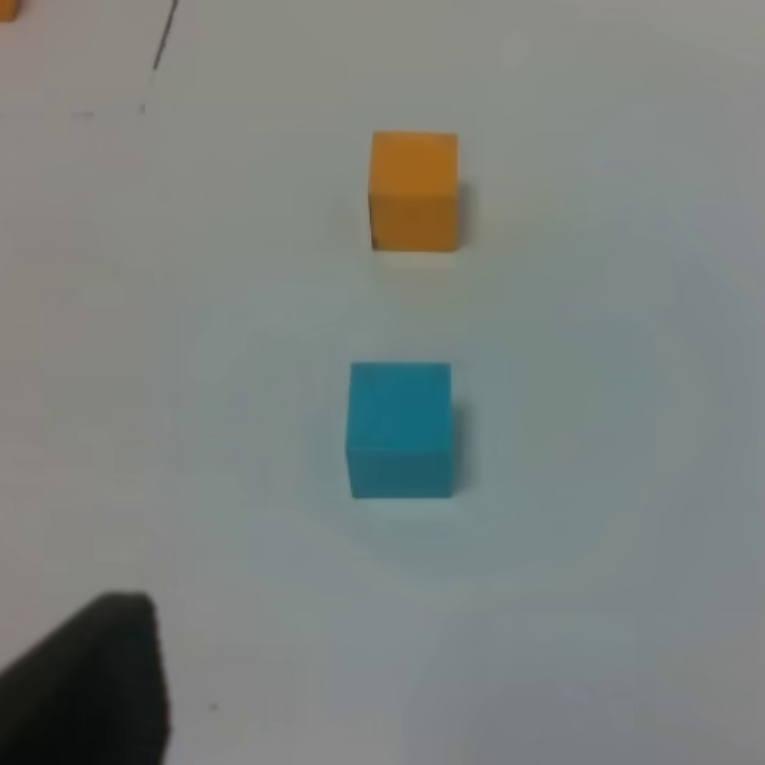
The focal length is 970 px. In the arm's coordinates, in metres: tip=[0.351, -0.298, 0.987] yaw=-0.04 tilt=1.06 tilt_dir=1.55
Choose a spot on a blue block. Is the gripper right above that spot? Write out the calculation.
Blue block: at (399, 442)
Spot straight below the gripper: below the image
Offset right in the image ≈ -0.020 m
Offset up in the image ≈ 0.160 m
Image right, in the arm's axes = (cos(yaw), sin(yaw)) = (cos(-0.04), sin(-0.04)) = (0.999, -0.040)
Image up, in the arm's axes = (-sin(yaw), cos(yaw)) = (0.040, 0.999)
Move = offset right × image right + offset up × image up = -0.020 × (0.999, -0.040) + 0.160 × (0.040, 0.999) = (-0.014, 0.161) m
Goal = tip + move = (0.351, -0.298) + (-0.014, 0.161) = (0.337, -0.137) m
Distance to move = √((-0.014)² + 0.161²) = 0.162 m
Lined up (within 0.02 m)? 0.162 ≥ 0.02, so no
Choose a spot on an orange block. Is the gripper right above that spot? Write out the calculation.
Orange block: at (413, 168)
Spot straight below the gripper: below the image
Offset right in the image ≈ -0.016 m
Offset up in the image ≈ 0.314 m
Image right, in the arm's axes = (cos(yaw), sin(yaw)) = (cos(-0.04), sin(-0.04)) = (0.999, -0.040)
Image up, in the arm's axes = (-sin(yaw), cos(yaw)) = (0.040, 0.999)
Move = offset right × image right + offset up × image up = -0.016 × (0.999, -0.040) + 0.314 × (0.040, 0.999) = (-0.003, 0.314) m
Goal = tip + move = (0.351, -0.298) + (-0.003, 0.314) = (0.348, 0.016) m
Distance to move = √((-0.003)² + 0.314²) = 0.314 m
Lined up (within 0.02 m)? 0.314 ≥ 0.02, so no
